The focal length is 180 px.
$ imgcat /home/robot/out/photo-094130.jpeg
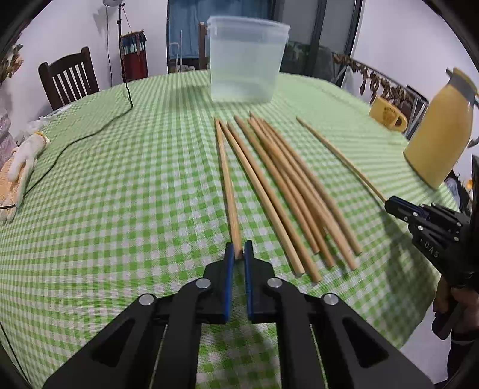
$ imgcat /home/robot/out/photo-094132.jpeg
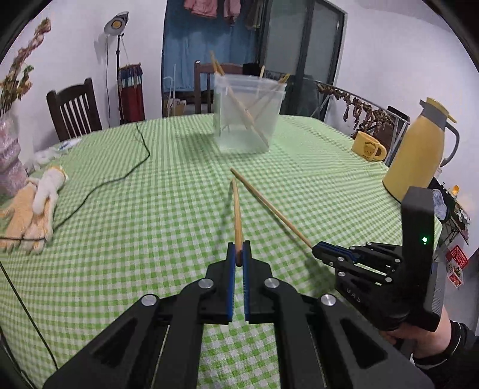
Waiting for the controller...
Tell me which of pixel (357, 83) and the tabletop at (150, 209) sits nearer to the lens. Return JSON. {"answer": "tabletop at (150, 209)"}
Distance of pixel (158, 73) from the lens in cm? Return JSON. {"answer_cm": 135.4}
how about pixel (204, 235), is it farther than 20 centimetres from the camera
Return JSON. {"answer": true}
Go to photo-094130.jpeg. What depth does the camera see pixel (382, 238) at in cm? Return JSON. {"answer_cm": 15.4}
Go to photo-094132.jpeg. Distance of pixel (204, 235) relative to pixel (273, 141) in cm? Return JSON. {"answer_cm": 35.6}
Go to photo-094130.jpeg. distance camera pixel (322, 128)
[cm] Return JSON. {"answer_cm": 28.7}
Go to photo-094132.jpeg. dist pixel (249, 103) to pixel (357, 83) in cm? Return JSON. {"answer_cm": 276.3}
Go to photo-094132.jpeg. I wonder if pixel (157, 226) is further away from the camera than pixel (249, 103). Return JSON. {"answer": false}
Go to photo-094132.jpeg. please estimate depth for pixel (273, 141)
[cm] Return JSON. {"answer_cm": 48.5}
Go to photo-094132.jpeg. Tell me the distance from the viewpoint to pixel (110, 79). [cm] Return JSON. {"answer_cm": 104.3}
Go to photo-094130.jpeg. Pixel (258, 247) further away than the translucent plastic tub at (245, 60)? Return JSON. {"answer": false}
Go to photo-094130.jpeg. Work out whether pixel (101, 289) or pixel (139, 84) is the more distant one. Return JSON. {"answer": "pixel (139, 84)"}
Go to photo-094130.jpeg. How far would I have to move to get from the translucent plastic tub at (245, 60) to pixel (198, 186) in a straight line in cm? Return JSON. {"answer_cm": 25.5}
